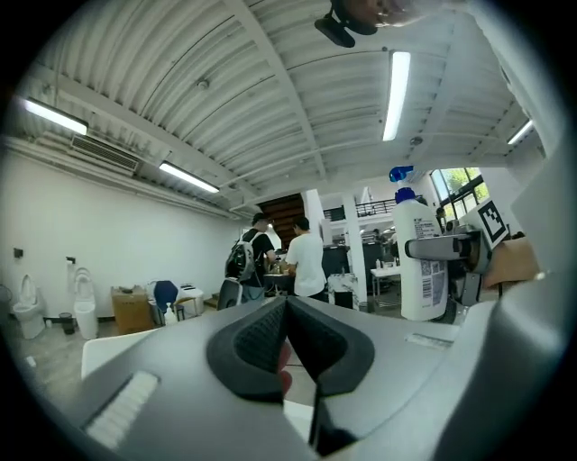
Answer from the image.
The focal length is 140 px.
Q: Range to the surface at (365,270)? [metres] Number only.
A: 2.285
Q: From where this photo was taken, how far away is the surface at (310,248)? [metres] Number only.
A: 1.418
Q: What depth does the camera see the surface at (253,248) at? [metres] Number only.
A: 1.474
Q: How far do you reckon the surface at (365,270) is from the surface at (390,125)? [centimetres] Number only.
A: 231.2
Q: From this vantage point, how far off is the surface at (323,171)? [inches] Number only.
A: 95.2
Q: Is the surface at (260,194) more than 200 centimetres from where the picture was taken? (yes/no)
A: Yes.
